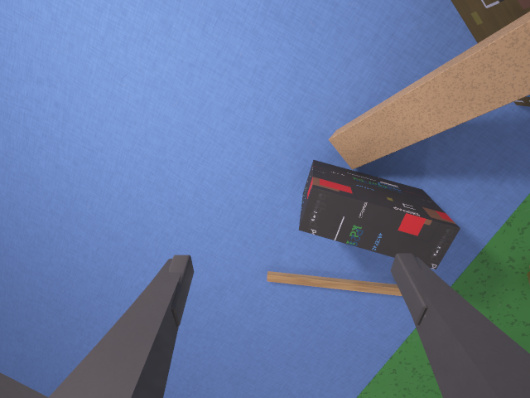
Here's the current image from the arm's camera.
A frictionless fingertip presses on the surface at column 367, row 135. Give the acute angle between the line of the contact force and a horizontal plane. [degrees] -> About 53 degrees
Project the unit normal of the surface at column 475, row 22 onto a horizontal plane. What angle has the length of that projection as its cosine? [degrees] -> About 0 degrees
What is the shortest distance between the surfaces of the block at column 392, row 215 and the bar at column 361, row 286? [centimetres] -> About 8.9 cm
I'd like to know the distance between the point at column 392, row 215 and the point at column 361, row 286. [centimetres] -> About 16.5 cm
